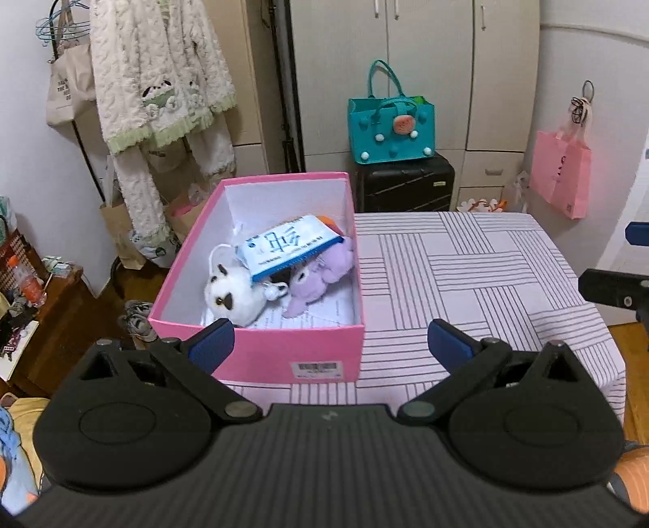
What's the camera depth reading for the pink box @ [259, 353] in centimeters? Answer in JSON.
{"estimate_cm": 26.6}
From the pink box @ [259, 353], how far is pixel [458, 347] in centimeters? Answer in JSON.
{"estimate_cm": 20.5}
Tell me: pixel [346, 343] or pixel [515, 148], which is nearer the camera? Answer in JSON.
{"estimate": "pixel [346, 343]"}
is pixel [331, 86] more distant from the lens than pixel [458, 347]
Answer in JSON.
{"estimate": true}
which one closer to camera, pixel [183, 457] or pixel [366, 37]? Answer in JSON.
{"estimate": "pixel [183, 457]"}
